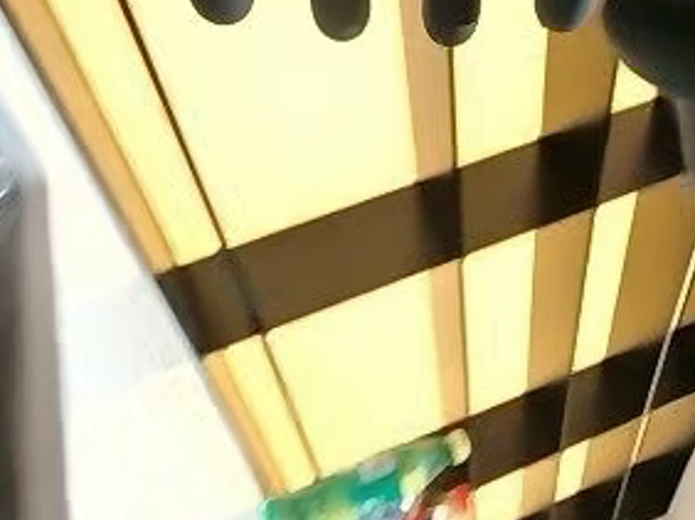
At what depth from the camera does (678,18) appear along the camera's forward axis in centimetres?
6.1

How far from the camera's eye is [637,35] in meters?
0.066

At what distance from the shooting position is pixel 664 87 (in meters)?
0.068

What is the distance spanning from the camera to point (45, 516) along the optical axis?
1.009ft
